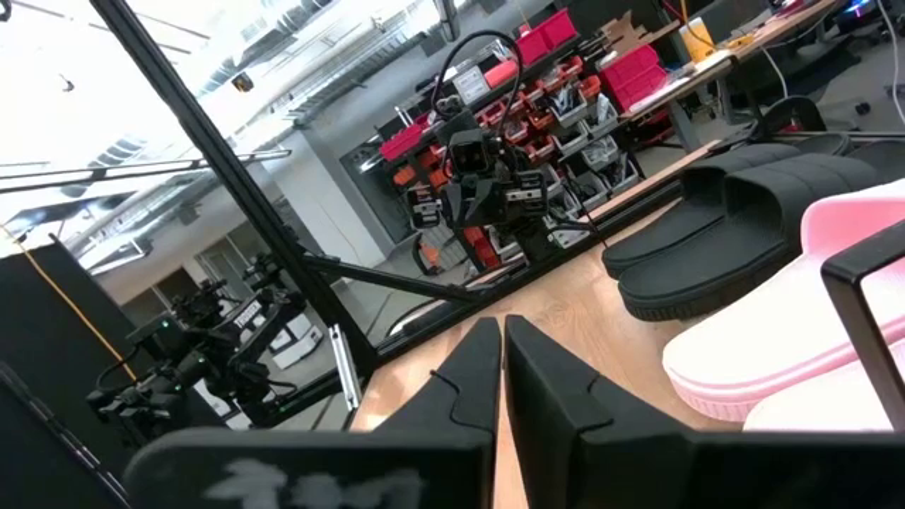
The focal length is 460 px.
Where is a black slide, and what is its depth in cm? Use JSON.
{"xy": [711, 269], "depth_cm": 35.2}
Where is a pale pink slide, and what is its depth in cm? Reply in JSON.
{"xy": [771, 341], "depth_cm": 25.4}
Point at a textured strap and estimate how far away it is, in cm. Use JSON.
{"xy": [704, 171], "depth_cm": 43.6}
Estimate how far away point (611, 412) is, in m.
0.06
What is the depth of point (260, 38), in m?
3.98
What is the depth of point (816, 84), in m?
2.54
